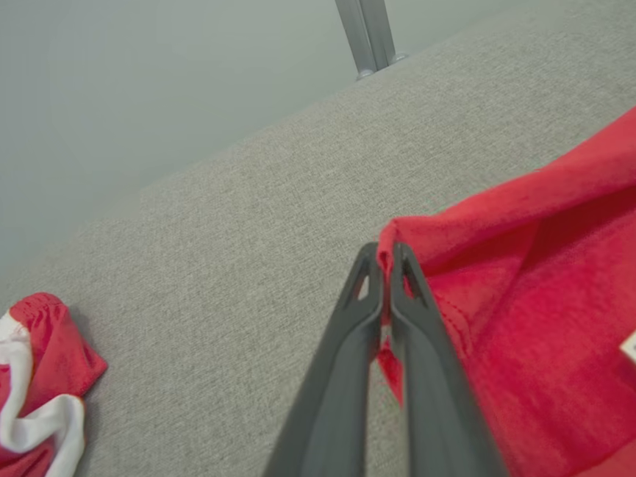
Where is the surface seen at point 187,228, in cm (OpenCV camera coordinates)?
(-8.7, -0.7, 25.8)

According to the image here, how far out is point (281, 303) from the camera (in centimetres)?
18.3

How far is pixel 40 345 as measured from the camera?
209mm

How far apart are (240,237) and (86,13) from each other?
441mm

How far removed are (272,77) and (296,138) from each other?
0.34 meters

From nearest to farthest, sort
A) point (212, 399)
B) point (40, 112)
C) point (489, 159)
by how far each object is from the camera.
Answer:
point (212, 399) < point (489, 159) < point (40, 112)

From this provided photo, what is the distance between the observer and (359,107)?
0.930 feet

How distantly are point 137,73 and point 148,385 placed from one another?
0.49m

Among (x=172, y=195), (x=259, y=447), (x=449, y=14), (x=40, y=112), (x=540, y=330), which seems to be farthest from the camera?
(x=449, y=14)

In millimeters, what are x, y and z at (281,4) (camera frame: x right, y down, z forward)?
(-51, -334, 518)

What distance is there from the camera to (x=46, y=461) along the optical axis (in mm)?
164

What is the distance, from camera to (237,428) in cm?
15.3

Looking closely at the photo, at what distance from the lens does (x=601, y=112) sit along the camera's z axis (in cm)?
17.7

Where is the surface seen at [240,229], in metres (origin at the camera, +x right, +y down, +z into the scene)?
(-0.047, -0.006, 0.233)

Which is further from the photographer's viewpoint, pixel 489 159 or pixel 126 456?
pixel 489 159

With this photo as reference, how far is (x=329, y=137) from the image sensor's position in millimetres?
268

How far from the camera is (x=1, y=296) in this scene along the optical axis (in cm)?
31.7

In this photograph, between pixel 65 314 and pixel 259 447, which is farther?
pixel 65 314

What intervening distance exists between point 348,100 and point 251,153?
0.303 ft

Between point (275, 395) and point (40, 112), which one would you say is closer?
point (275, 395)

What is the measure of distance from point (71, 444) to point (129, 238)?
0.486 ft

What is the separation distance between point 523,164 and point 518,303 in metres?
0.08

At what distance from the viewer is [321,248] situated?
7.69 inches
